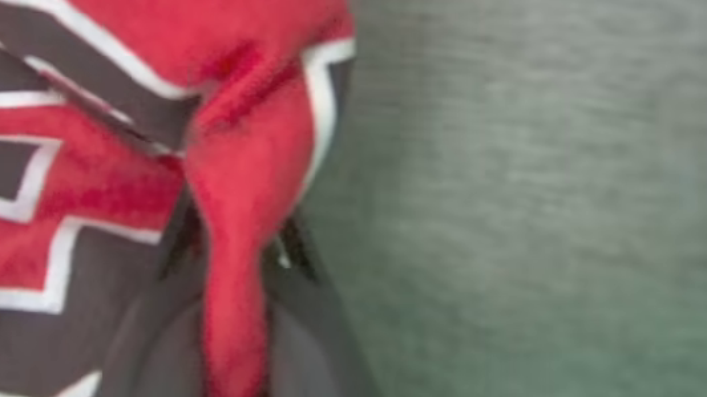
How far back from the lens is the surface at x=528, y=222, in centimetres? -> Approximately 10 cm.
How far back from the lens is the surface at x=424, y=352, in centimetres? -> Approximately 11 cm.
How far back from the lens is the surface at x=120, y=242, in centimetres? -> Approximately 9 cm.
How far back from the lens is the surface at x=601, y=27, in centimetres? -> Approximately 9 cm.
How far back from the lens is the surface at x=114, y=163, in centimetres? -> Approximately 10 cm.
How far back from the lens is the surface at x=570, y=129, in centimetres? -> Approximately 10 cm.
